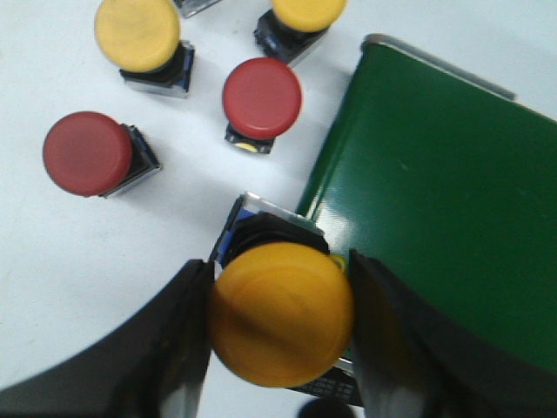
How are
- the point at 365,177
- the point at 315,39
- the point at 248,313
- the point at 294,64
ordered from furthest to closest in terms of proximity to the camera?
the point at 294,64, the point at 315,39, the point at 365,177, the point at 248,313

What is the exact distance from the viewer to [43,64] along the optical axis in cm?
26.7

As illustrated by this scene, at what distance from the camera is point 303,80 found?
0.925ft

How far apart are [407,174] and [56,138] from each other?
16.7cm

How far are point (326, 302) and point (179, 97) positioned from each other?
19.9 cm

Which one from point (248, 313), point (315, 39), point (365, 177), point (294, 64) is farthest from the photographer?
point (294, 64)

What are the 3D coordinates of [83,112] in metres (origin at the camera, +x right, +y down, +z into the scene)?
(-0.089, -0.036, 0.197)

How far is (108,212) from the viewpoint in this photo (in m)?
0.270

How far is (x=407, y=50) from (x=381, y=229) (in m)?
0.091

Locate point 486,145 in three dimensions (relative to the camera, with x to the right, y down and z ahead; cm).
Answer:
(10.6, -2.3, 22.1)

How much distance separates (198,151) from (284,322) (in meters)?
0.186

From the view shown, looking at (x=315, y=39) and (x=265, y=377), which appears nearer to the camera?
(x=265, y=377)

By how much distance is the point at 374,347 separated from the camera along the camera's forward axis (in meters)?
0.091

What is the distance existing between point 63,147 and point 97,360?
0.499 feet

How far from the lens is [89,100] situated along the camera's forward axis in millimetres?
269

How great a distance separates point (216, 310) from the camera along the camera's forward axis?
10.4 cm

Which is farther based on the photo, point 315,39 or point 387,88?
point 315,39

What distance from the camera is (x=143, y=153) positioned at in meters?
0.240

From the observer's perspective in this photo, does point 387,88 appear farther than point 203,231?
No

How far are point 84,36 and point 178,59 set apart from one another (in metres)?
0.076

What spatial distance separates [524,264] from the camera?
0.224 metres

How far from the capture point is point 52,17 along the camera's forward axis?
26.7cm

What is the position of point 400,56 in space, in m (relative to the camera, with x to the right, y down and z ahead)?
(0.061, -0.067, 0.215)
